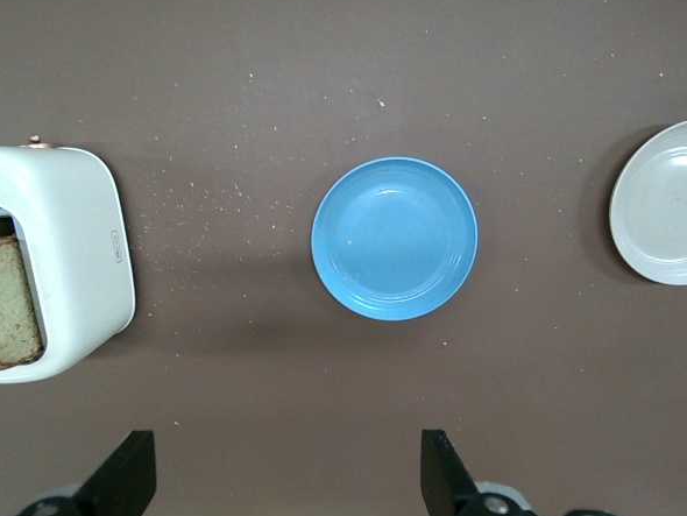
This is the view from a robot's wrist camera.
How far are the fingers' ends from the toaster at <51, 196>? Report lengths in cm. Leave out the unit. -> 36.5
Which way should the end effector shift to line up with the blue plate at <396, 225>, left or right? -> right
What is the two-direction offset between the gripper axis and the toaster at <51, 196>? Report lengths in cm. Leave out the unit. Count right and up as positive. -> [-23.5, 10.6]
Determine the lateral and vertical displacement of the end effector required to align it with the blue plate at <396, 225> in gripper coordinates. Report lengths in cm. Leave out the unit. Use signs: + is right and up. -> [10.5, 8.0]
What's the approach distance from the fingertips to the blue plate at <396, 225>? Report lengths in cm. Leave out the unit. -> 39.4
